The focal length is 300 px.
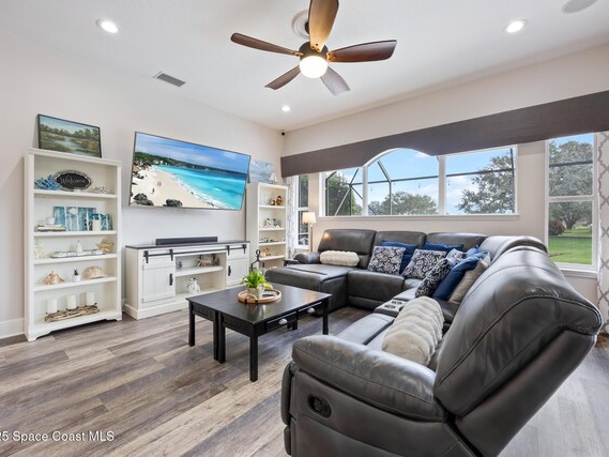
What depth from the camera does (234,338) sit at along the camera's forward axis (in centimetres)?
296

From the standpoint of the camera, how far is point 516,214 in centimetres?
359

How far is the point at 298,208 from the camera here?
5958mm

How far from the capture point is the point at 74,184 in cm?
333

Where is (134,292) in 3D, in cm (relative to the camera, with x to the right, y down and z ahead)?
(-206, 78, 362)

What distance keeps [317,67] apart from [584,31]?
2.68m

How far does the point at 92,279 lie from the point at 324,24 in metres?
3.46

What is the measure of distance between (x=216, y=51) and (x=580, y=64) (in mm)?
3953

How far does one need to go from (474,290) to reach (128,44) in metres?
3.88

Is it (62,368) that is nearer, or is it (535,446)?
(535,446)

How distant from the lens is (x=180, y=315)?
3691 mm

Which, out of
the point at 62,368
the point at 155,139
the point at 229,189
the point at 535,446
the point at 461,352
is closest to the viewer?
the point at 461,352

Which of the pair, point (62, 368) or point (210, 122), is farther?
point (210, 122)

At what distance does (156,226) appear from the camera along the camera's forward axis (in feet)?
13.8

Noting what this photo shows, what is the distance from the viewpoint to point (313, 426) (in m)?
1.22

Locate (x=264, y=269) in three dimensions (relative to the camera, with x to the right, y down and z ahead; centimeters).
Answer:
(-72, 74, 540)

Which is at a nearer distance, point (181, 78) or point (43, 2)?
point (43, 2)

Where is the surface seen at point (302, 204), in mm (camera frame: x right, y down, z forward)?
(-38, -474, 5944)

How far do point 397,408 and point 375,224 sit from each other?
402cm

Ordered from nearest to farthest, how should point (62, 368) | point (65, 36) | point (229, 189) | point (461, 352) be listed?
point (461, 352) → point (62, 368) → point (65, 36) → point (229, 189)

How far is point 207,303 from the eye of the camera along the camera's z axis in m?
2.58

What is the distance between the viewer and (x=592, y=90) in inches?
120

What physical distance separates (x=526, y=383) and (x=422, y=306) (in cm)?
93
